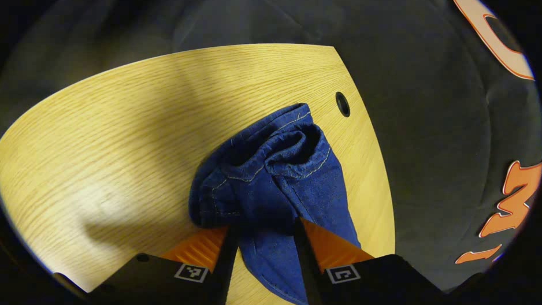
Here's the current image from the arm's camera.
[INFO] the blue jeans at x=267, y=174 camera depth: 15.3 centimetres
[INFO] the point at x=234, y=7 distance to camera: 33.4 centimetres
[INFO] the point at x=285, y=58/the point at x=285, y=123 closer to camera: the point at x=285, y=123
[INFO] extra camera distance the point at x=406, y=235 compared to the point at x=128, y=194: 44.6 centimetres
